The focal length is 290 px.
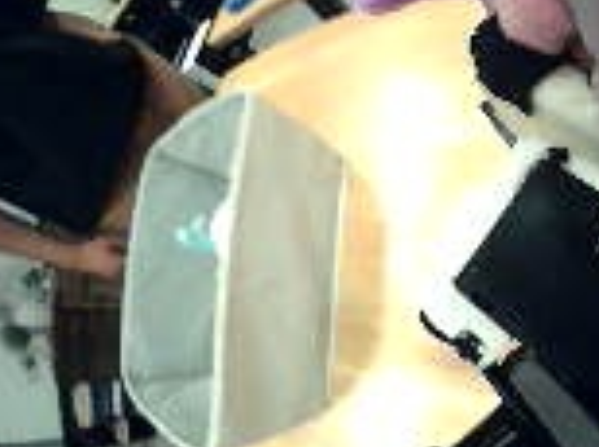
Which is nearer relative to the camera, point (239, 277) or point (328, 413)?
point (239, 277)

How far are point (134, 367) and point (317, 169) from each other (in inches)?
13.86

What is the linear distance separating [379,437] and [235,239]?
0.252m

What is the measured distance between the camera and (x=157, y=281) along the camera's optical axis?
0.385 metres

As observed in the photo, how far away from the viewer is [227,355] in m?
0.206

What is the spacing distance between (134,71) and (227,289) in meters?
0.525

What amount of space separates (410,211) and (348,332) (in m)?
0.150

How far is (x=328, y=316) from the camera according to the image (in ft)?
1.026

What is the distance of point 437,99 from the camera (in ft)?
0.993

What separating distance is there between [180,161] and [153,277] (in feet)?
0.561

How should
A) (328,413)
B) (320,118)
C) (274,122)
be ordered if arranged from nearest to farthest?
(274,122)
(328,413)
(320,118)

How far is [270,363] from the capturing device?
0.239 meters

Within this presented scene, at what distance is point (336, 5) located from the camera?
910mm

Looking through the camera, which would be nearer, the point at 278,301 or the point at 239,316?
the point at 239,316

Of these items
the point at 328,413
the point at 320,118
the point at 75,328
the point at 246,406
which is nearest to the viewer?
the point at 246,406

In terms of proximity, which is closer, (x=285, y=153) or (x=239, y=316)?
(x=239, y=316)

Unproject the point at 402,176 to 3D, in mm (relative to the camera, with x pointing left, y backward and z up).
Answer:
(-112, -310, 54)

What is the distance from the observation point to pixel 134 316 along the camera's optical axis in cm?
35.5

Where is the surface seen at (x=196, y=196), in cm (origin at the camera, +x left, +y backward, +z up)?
(15.7, -44.0, 4.3)

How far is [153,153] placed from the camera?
0.392 m

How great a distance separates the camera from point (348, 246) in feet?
1.098

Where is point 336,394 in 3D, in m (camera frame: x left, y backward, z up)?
(-0.039, -0.296, -0.195)

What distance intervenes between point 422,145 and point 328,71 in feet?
0.708
